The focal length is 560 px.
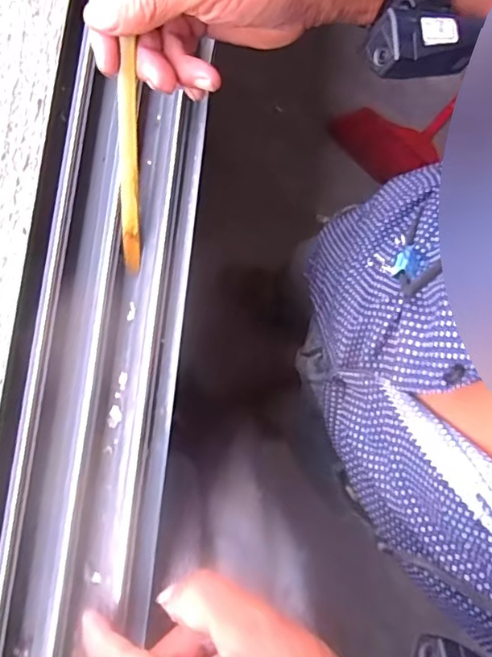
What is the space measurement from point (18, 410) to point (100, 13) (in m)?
0.245

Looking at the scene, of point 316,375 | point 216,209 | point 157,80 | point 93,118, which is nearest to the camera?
point 157,80

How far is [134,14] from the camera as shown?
25.1 cm

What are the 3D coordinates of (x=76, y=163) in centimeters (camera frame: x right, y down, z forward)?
(-11.4, -11.2, 35.1)

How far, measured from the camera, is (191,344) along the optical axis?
5.396 feet

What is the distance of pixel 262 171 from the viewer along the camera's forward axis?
5.050ft

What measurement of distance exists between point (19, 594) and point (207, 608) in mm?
123

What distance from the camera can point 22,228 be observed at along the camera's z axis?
0.350 meters

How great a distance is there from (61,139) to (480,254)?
30.3 cm

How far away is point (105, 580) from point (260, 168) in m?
1.338

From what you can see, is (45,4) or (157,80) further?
(45,4)

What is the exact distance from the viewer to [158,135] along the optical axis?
352 millimetres

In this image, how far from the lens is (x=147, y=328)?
0.349 m

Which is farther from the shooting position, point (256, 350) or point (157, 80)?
point (256, 350)

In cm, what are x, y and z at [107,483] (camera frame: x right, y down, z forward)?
(-8.5, 8.9, 34.9)

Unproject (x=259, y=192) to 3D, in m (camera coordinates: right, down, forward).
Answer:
(0.035, -0.400, 1.567)

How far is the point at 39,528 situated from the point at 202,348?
1305 mm

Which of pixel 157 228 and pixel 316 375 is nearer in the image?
pixel 157 228

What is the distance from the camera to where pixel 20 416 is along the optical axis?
35.6 centimetres

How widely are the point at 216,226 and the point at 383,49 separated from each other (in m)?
1.320

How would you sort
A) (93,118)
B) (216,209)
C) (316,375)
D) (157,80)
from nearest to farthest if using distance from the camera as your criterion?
1. (157,80)
2. (93,118)
3. (316,375)
4. (216,209)

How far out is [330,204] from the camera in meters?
1.597

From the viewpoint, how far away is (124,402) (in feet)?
1.143
